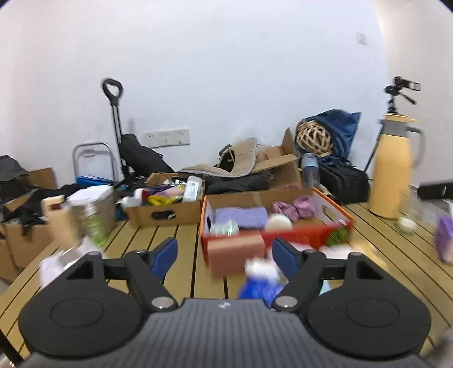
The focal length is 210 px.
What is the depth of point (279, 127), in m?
1.09
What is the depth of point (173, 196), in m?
0.60
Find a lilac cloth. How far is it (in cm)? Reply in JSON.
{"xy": [254, 217], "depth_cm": 52.9}
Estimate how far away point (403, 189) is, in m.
0.45
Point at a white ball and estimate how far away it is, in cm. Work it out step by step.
Pixel: (277, 222)
Opposite edges: (266, 223), (291, 221)
Apparent span = √((291 - 266)² + (223 - 221)²) = 25 px
Physical span ≈ 5.4 cm
Distance from the camera = focal length × physical span / apparent span = 210 × 5.4 / 25 = 45.4 cm
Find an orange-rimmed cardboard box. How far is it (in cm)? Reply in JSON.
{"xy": [313, 231], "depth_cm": 38.1}
